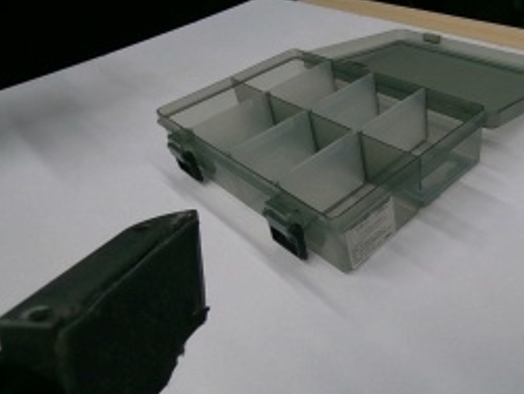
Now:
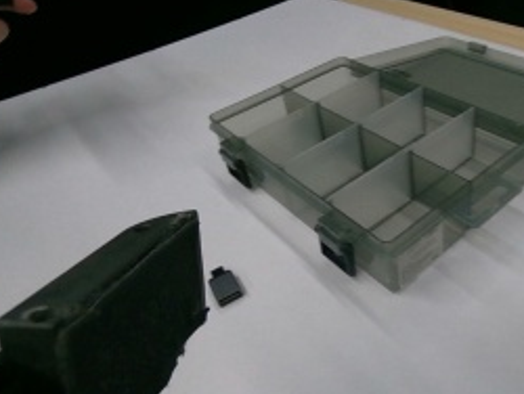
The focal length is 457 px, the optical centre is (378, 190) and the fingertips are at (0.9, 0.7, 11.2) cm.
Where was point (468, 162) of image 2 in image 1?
[422, 145]
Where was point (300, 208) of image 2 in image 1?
[252, 196]
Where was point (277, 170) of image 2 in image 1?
[225, 158]
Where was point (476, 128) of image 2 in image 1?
[428, 110]
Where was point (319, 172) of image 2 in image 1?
[268, 158]
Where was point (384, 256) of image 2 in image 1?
[333, 234]
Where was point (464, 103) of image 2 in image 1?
[415, 86]
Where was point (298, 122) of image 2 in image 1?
[248, 112]
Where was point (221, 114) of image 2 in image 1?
[169, 108]
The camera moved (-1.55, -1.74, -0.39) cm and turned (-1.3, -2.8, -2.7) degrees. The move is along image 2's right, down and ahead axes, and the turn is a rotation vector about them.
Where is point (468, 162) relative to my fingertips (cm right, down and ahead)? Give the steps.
Same point in image 1: (422, 145)
Lens distortion: small
Without the rotation = (422, 145) rotated by (1.3, 2.8, 2.7) degrees = (447, 137)
Shift in y = 137 - 162 = -25 px
Pixels from centre = 137 - 190 = -53 px
Depth = (focal length * move down - pixels from centre * move ahead) / shift = (457 * (-1.74) - (-53) * (-0.39)) / (-25) = (-795.18 - 20.67) / (-25) = -815.85 / (-25) = 32.6 cm
Right of the camera = (x - centre x) * depth / focal length = (468 - 378) * 32.6 / 457 = 6.4 cm
Down from the camera = (y - centre y) * depth / focal length = (162 - 190) * 32.6 / 457 = -2.0 cm
From the fingertips = (right, down, depth) - fingertips = (6.4, -2.0, 32.6) - (0.9, 0.7, 11.2) = (5.5, -2.7, 21.4) cm
Between the fingers? no
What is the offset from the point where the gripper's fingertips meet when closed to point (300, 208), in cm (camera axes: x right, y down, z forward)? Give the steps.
Same point in image 1: (252, 196)
Lens distortion: small
Without the rotation = (252, 196) rotated by (1.3, 2.8, 2.7) degrees = (276, 180)
Shift in y = 180 - 208 = -28 px
Pixels from centre = 180 - 190 = -10 px
Depth = (focal length * move down - pixels from centre * move ahead) / shift = (457 * (-1.74) - (-10) * (-0.39)) / (-28) = (-795.18 - 3.9) / (-28) = -799.08 / (-28) = 28.5 cm
Right of the camera = (x - centre x) * depth / focal length = (300 - 378) * 28.5 / 457 = -4.9 cm
Down from the camera = (y - centre y) * depth / focal length = (208 - 190) * 28.5 / 457 = 1.1 cm
From the fingertips = (right, down, depth) - fingertips = (-4.9, 1.1, 28.5) - (0.9, 0.7, 11.2) = (-5.8, 0.4, 17.3) cm
Between the fingers? no
